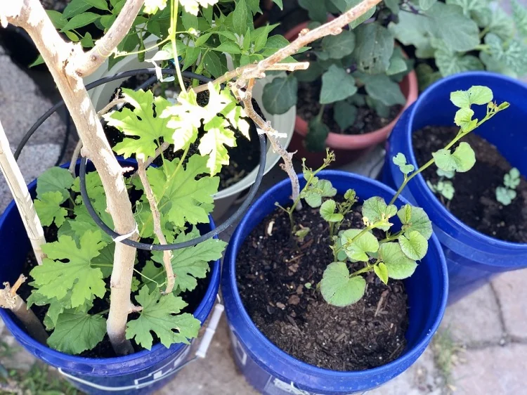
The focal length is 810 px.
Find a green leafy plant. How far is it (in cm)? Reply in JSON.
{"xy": [173, 208], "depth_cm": 95.8}
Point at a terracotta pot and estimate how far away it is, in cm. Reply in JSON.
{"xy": [347, 140], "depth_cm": 136.1}
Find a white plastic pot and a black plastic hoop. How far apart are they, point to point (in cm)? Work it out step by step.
White plastic pot: pixel (234, 188), depth ≈ 123.4 cm
Black plastic hoop: pixel (85, 163), depth ≈ 91.6 cm
Difference across the image ≈ 16.0 cm
Depth difference = 123.4 - 91.6 = 31.8 cm
Total distance = √(difference across the image² + depth difference²) = √(16.0² + 31.8²) = 35.6 cm
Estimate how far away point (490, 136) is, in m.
1.40
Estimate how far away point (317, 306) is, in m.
1.14
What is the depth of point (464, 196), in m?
1.35
